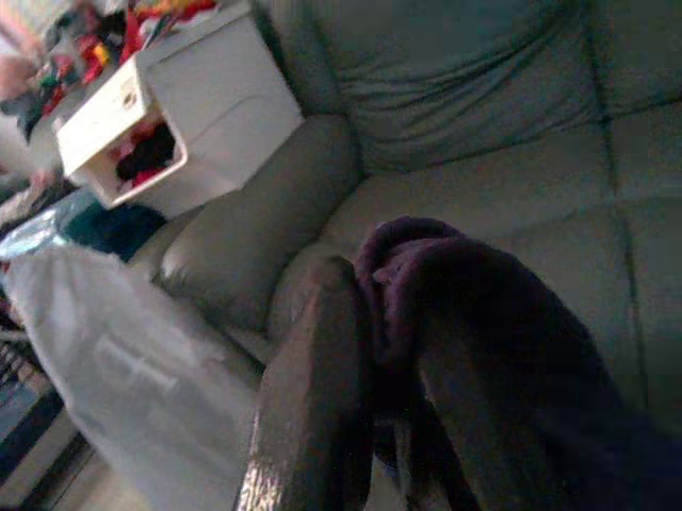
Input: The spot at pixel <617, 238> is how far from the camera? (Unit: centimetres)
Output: 49.4cm from the camera.
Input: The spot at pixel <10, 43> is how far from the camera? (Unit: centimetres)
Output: 134.9cm from the camera.
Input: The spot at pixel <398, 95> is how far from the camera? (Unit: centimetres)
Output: 84.0cm from the camera.
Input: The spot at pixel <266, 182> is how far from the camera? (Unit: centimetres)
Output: 82.8cm from the camera.
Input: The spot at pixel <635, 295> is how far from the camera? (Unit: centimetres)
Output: 43.6cm from the camera.
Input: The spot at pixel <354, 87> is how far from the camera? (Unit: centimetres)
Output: 89.3cm from the camera.
